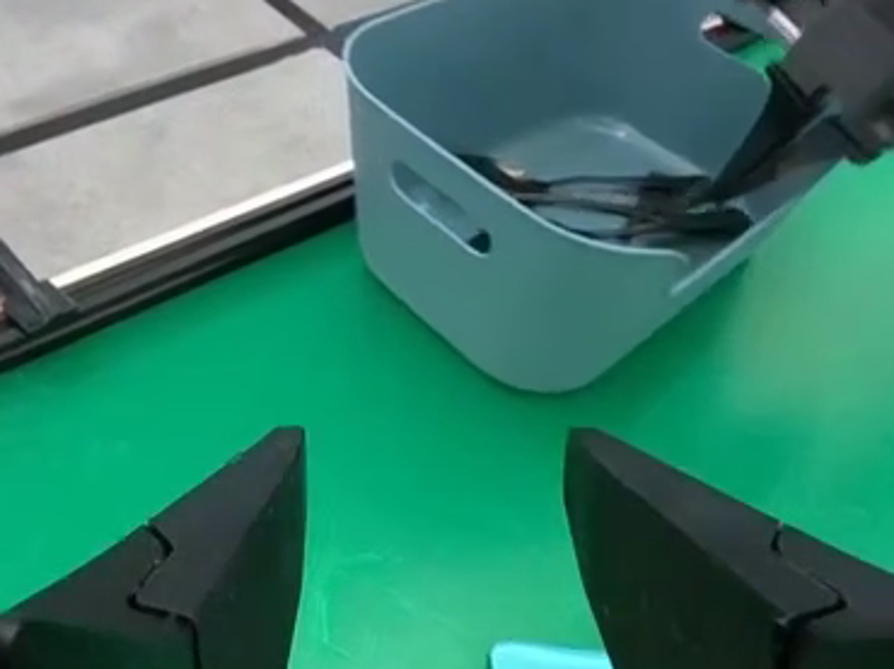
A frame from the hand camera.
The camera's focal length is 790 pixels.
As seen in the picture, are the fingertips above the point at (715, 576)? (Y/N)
Y
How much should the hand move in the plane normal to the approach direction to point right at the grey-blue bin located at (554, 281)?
right 6.4 cm and down 3.4 cm
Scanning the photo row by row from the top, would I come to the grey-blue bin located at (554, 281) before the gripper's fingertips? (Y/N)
Y
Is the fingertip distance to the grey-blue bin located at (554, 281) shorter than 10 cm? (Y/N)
N
